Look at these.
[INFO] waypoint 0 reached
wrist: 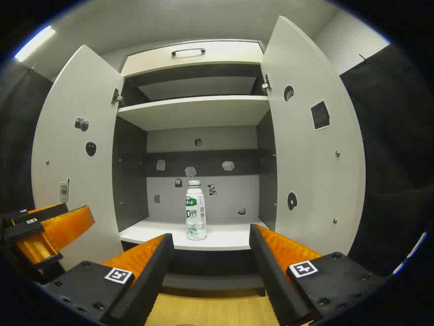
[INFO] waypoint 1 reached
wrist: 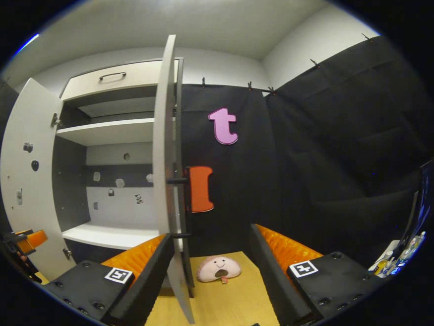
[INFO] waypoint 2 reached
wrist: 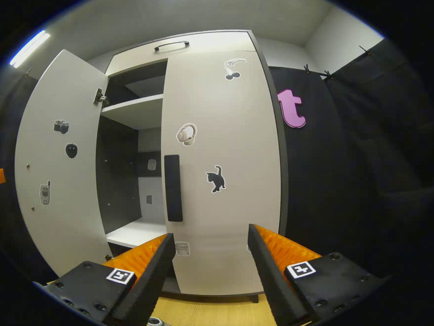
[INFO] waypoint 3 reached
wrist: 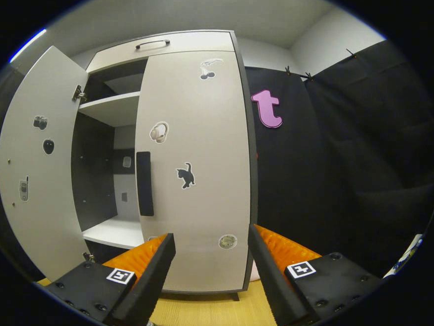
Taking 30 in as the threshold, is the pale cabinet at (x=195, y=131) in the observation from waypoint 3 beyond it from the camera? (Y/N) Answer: N
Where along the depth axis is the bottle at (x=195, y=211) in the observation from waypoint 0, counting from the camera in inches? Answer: 17.3
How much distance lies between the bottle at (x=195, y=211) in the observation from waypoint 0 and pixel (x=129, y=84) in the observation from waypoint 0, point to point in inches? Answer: 21.3
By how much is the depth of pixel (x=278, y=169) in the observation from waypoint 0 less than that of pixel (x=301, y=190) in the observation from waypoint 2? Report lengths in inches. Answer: 16.7
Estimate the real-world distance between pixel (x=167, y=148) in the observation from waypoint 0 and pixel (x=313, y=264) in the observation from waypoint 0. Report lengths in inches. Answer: 27.9
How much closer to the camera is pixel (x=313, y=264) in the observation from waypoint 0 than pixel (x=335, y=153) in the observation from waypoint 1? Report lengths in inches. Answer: 25.1
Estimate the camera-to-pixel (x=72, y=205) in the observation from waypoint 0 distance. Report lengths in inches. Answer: 8.3
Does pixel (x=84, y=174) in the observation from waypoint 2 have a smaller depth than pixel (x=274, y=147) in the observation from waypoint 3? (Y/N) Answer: Y
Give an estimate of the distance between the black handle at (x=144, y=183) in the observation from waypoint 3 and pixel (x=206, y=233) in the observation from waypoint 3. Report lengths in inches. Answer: 6.8
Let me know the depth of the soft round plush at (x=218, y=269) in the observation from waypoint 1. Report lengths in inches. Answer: 24.0
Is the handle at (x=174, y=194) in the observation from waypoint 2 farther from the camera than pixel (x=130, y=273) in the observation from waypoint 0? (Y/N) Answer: Y
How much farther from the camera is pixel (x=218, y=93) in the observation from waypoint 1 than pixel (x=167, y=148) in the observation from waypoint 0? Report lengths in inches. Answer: 15.5
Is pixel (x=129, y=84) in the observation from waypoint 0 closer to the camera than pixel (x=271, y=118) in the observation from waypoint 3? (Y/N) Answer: Y
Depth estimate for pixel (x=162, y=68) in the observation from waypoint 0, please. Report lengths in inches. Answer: 15.9
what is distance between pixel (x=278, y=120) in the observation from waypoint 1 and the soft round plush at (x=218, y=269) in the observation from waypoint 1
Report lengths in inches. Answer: 44.6
